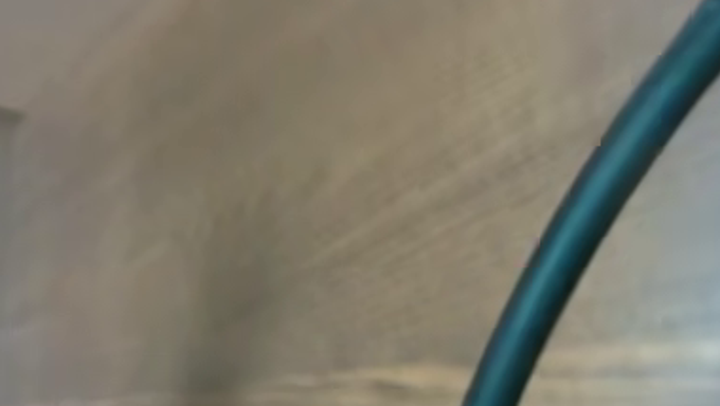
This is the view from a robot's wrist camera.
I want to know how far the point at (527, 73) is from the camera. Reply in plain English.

From the viewpoint of this photo, the point at (527, 73) is 270 millimetres away.

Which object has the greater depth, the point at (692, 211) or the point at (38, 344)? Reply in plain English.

Of the point at (692, 211) and the point at (38, 344), the camera is farther from the point at (38, 344).

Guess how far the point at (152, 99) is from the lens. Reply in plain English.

The distance from the camera to the point at (152, 99) is 559 millimetres.

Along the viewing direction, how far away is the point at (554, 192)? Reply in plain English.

In camera coordinates, the point at (554, 192) has a depth of 250 millimetres.

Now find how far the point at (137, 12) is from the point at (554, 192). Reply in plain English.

The vector from the point at (554, 192) to the point at (137, 12) has a length of 499 millimetres.

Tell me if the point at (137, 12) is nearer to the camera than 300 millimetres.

No.

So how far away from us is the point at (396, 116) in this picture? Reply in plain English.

The distance between the camera and the point at (396, 116) comes out to 327 millimetres.

